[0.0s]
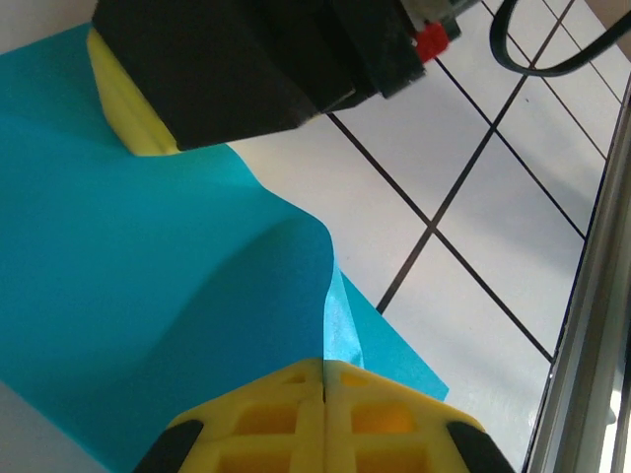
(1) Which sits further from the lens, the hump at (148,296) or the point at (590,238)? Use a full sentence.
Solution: Measured from the camera, the farther of the point at (590,238) and the hump at (148,296) is the point at (590,238).
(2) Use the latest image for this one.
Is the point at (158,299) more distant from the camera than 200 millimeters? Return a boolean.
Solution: false
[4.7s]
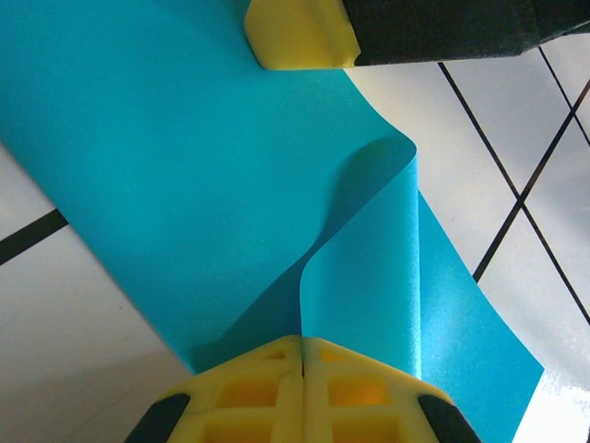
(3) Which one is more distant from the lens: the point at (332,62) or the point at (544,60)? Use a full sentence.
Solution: Given the point at (332,62) and the point at (544,60), the farther one from the lens is the point at (544,60).
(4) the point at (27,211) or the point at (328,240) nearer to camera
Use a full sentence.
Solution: Between the point at (328,240) and the point at (27,211), the nearer to the camera turns out to be the point at (27,211).
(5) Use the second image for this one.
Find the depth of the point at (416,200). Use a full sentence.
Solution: As far as I can tell, the point at (416,200) is 126 millimeters from the camera.
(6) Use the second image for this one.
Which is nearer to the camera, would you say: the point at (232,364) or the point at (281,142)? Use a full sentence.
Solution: Weighing the point at (232,364) against the point at (281,142) for camera distance, the nearer is the point at (232,364).
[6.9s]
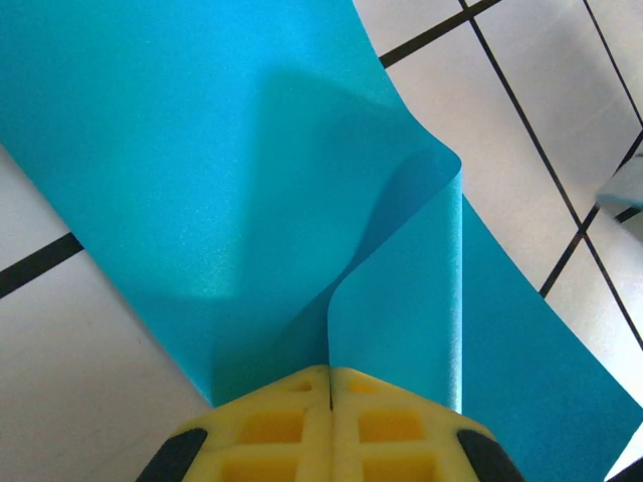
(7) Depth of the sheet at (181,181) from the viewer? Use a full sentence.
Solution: The z-distance from the camera to the sheet at (181,181) is 86 millimeters.
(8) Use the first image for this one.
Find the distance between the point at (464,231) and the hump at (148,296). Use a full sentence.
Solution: The real-world distance between the point at (464,231) and the hump at (148,296) is approximately 154 millimeters.
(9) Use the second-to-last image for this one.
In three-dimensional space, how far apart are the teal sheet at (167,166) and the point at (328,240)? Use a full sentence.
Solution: Measured point to point, the teal sheet at (167,166) and the point at (328,240) are 49 millimeters apart.
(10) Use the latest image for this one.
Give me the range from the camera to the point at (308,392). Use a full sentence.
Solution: The camera depth at the point at (308,392) is 77 millimeters.
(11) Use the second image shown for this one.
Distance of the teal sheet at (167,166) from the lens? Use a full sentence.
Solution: The z-distance from the camera to the teal sheet at (167,166) is 89 millimeters.
